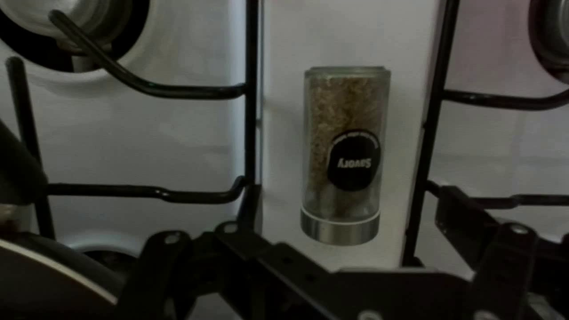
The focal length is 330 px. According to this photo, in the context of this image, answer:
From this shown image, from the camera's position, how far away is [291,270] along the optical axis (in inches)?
3.43

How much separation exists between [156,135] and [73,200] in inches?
2.96

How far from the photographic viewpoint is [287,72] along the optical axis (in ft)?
0.630

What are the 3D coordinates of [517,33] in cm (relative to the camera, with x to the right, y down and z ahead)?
(14.3, -8.0, 20.3)

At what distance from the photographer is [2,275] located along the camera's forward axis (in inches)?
7.20

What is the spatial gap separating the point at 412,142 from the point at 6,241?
214 millimetres

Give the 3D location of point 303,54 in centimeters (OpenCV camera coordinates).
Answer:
(0.9, -6.2, 19.0)

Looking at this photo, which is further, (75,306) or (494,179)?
(494,179)

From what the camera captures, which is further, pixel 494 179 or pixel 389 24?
pixel 494 179

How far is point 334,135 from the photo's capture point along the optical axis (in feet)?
0.536

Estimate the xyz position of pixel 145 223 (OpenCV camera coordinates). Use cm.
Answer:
(-10.2, 4.5, 23.5)

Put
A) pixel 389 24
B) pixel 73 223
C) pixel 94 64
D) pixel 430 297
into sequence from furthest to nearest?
pixel 73 223 → pixel 94 64 → pixel 389 24 → pixel 430 297

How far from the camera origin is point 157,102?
216mm

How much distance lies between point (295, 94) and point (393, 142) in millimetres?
70

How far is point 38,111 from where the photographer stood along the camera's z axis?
0.694 feet

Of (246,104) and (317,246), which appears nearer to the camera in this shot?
(246,104)

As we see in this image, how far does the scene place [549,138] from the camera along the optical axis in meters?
0.249

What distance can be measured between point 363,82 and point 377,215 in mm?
76

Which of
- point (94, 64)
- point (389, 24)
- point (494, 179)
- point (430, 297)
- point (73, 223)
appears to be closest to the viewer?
point (430, 297)

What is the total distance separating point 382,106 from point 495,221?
0.073 metres

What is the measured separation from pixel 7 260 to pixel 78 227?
0.194 ft

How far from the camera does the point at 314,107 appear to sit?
0.166 meters

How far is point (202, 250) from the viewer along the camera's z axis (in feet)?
0.367
